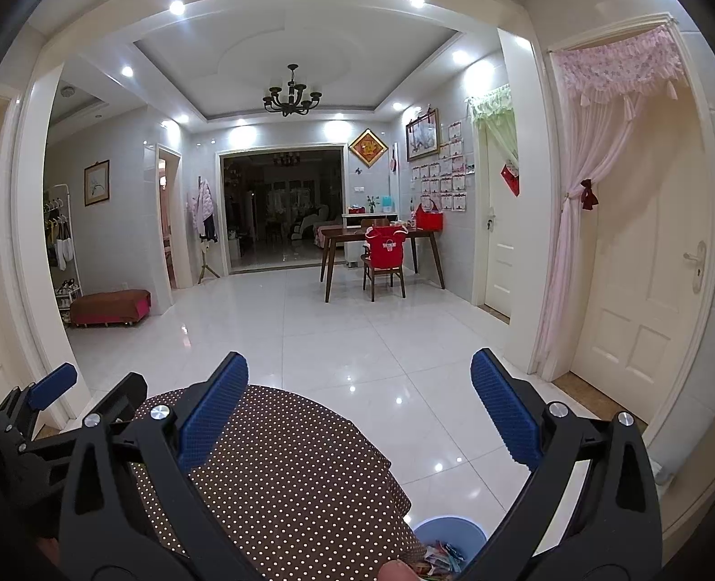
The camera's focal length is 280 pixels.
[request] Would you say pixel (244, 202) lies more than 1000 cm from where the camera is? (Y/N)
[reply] N
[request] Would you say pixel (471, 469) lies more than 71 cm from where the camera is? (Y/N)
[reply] Y
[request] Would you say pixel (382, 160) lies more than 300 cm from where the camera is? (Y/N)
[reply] Y
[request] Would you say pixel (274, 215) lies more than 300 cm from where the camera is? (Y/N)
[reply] Y
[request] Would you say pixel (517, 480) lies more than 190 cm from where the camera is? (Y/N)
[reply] N
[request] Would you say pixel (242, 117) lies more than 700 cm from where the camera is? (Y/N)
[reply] N
